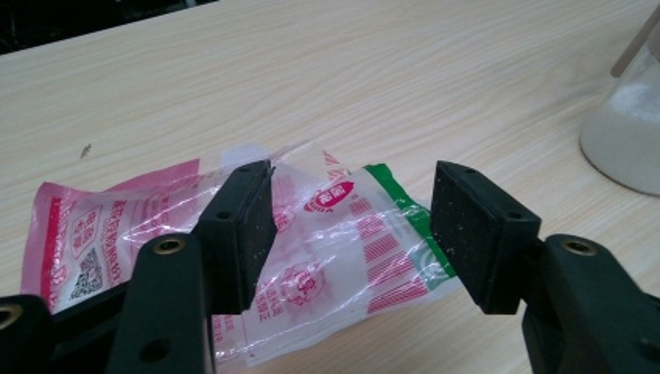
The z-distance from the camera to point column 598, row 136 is 22.9 cm.
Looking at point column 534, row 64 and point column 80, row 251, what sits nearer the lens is point column 80, row 251.
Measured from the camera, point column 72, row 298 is 16.8 cm away.
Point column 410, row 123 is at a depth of 27.4 cm.
